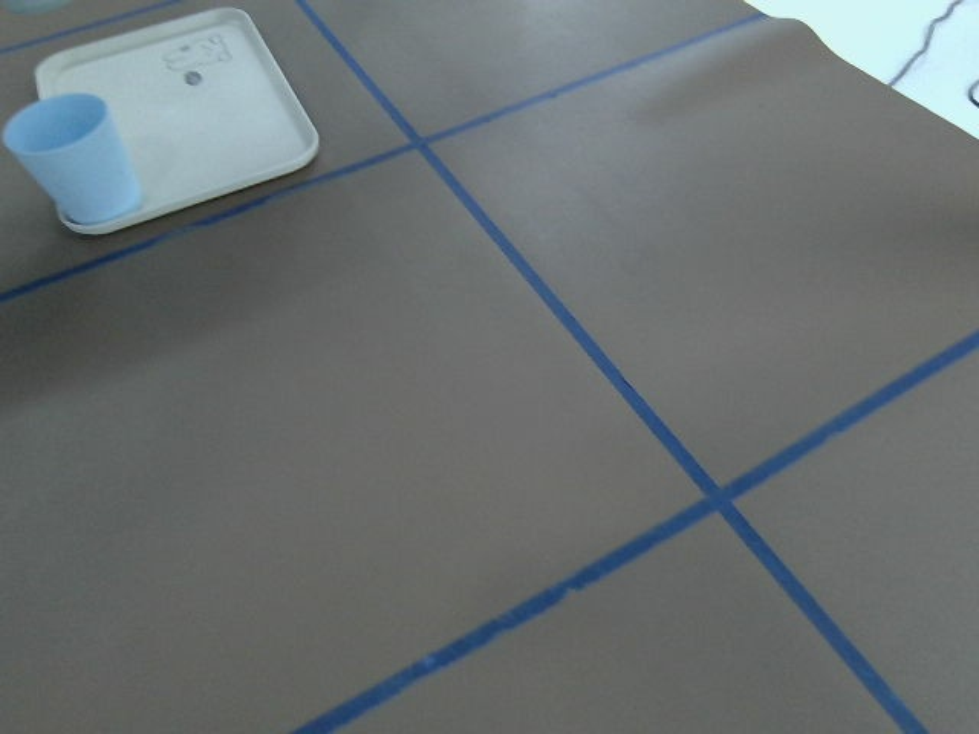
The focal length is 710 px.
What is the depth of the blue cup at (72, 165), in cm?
52.8
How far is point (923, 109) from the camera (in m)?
0.617
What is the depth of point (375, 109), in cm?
66.3
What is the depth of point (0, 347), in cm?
50.6
